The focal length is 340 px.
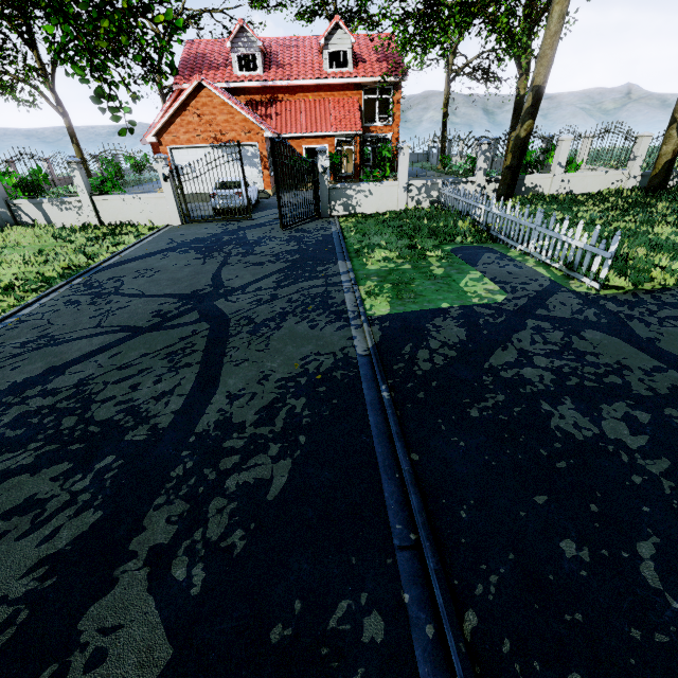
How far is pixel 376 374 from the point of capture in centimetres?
463

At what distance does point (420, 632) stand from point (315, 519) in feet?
3.52

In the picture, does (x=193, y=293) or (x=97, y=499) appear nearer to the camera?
(x=97, y=499)

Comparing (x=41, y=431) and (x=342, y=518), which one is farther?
(x=41, y=431)

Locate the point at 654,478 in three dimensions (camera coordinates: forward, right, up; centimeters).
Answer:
(301, 280, -124)

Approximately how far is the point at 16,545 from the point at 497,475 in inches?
165

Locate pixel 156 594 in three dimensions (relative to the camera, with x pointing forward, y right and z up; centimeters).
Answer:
(246, -133, -186)

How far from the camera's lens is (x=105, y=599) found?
2449mm

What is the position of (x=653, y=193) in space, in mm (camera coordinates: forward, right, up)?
(12898, 11951, 5542)

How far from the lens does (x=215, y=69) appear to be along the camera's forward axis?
23.0 meters

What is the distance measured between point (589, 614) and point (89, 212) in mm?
17933

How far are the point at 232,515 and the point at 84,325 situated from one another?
5.38m

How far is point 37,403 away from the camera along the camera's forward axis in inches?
173

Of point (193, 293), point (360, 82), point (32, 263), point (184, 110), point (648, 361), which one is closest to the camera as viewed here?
point (648, 361)

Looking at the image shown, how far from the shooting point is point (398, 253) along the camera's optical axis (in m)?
9.40

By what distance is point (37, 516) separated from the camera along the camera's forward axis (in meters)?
3.02

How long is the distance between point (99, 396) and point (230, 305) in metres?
2.95

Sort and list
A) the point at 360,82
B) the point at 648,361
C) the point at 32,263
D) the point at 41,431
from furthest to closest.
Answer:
the point at 360,82 → the point at 32,263 → the point at 648,361 → the point at 41,431

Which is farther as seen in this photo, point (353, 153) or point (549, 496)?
point (353, 153)

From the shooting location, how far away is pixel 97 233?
12.5m

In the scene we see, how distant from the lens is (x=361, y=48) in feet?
80.7

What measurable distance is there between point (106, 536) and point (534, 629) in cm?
329

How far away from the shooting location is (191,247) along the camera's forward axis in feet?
35.9
